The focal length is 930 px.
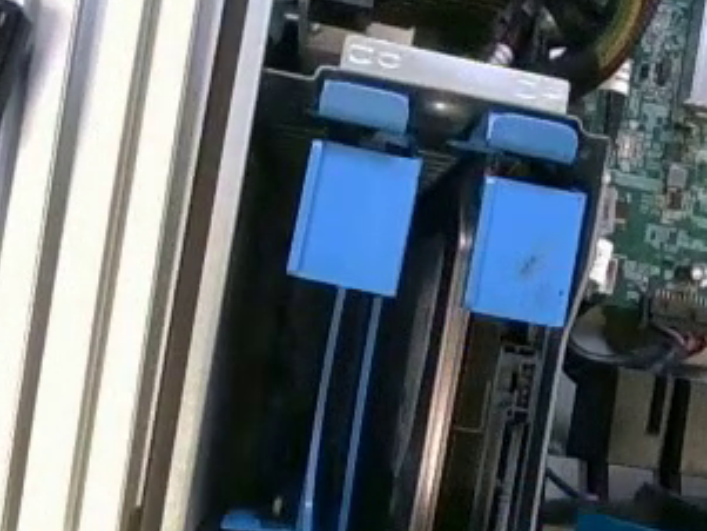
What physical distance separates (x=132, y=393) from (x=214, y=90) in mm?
193

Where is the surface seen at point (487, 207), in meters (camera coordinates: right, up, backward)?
(0.026, 0.011, -0.178)

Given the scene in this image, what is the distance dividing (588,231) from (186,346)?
0.081 meters

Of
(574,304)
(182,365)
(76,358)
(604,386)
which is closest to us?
(182,365)

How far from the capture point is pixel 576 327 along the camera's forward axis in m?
0.327

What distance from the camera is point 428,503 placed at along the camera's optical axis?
0.598 feet

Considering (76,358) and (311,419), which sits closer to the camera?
(311,419)

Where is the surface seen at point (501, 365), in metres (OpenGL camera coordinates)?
(0.030, -0.020, -0.184)

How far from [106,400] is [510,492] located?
7.48 inches

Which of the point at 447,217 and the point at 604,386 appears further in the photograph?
the point at 604,386

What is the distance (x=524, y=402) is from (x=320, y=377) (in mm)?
50

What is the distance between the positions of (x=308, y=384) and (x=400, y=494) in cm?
3.4

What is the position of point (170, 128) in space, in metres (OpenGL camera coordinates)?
(-0.065, 0.048, -0.338)

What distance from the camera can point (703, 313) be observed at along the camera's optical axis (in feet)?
1.035

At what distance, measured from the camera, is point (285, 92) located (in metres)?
0.179

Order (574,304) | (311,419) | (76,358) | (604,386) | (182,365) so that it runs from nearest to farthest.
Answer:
(182,365) < (574,304) < (311,419) < (604,386) < (76,358)

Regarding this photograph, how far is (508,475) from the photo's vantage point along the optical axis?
183 mm

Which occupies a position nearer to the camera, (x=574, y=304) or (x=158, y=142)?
(x=574, y=304)

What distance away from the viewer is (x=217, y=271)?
0.162 metres

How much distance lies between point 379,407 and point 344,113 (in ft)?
0.233

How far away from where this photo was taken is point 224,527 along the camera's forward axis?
0.681ft

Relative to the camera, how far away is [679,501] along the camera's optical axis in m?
0.220

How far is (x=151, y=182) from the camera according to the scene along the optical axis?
13.27 inches
